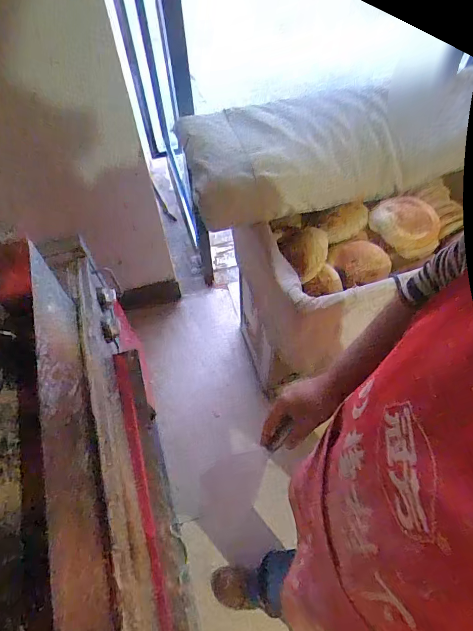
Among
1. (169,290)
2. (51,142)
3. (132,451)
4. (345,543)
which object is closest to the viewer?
(345,543)

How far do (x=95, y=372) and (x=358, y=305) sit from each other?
0.509m

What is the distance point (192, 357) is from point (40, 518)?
0.957 metres

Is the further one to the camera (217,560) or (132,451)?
(217,560)

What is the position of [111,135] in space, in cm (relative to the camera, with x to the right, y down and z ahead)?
(-32.4, -46.6, 103.4)

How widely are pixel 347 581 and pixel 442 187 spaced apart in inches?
33.84

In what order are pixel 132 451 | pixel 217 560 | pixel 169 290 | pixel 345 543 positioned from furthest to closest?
1. pixel 169 290
2. pixel 217 560
3. pixel 132 451
4. pixel 345 543

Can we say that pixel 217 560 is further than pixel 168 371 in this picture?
No

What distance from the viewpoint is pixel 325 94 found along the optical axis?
2.541 ft

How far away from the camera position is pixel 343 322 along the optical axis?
2.485 feet

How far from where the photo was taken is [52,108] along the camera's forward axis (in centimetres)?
88.4

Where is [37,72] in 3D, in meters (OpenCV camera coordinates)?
(-0.380, -0.466, 0.763)

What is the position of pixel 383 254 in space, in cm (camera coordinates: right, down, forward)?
(31.2, -12.9, 84.3)

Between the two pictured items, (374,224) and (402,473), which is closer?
(402,473)

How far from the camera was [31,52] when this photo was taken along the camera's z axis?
71.4cm

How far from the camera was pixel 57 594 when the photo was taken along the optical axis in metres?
0.504

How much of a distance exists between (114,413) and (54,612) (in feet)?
1.011

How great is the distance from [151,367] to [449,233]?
101.1 cm

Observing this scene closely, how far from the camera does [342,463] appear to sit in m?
0.411

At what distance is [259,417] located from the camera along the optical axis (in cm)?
139.7

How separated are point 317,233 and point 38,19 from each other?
61.6 cm

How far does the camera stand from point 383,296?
75.4 centimetres

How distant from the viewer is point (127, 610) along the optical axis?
560 millimetres
